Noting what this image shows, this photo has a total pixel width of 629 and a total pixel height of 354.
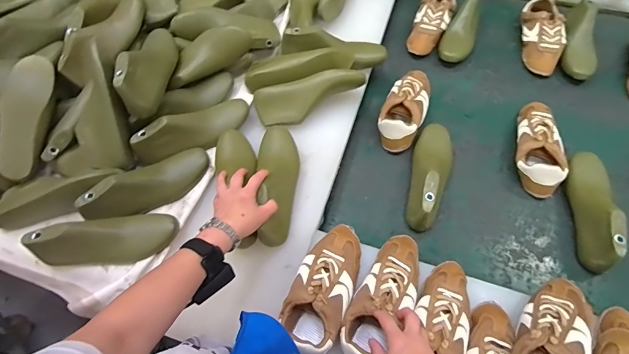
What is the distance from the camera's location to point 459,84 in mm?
872

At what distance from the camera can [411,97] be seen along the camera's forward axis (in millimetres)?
776

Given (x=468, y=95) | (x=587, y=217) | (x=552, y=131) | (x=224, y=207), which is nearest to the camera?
(x=224, y=207)

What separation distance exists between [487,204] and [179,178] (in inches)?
24.00

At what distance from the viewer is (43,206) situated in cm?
63.7

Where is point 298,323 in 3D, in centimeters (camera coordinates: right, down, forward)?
(-2.5, 23.7, 57.1)

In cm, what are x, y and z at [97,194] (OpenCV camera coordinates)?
(-37.5, 3.0, 61.2)

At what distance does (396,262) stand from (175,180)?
42.9cm

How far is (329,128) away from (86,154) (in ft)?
1.549

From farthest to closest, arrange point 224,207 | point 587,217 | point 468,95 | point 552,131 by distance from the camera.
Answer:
1. point 468,95
2. point 552,131
3. point 587,217
4. point 224,207

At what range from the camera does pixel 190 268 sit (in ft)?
1.495

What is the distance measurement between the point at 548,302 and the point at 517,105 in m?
0.481

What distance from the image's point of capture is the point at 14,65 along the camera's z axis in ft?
2.165

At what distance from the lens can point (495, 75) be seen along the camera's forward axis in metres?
0.878

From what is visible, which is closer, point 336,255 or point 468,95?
point 336,255

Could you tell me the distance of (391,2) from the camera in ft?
3.268

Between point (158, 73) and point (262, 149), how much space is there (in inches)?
9.51

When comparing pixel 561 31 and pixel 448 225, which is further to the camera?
pixel 561 31

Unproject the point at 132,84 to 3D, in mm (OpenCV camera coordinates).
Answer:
(-324, -164, 629)

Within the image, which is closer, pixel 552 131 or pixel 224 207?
pixel 224 207

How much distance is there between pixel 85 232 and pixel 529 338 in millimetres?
699

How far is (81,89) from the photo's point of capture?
2.281ft

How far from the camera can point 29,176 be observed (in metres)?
0.679
